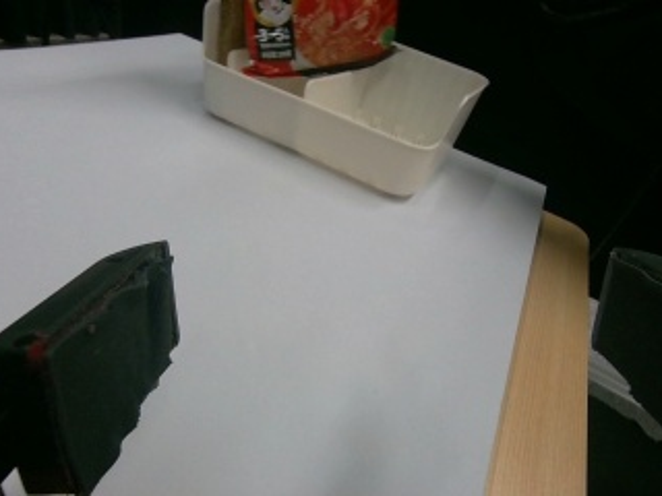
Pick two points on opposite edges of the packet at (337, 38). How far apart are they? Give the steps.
Real span ≈ 13.4 cm
Endpoints: (247, 38), (394, 38)
Apparent span = 394 − 247 = 147 px
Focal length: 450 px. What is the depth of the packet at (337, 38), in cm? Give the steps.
Distance = focal length × real span ÷ apparent span = 450 × 13.4 ÷ 147 = 41.0 cm
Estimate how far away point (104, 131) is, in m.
0.343
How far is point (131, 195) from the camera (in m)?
0.285
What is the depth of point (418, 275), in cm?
29.8
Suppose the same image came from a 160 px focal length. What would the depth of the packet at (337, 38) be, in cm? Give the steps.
Distance = focal length × real span ÷ apparent span = 160 × 13.4 ÷ 147 = 14.6 cm
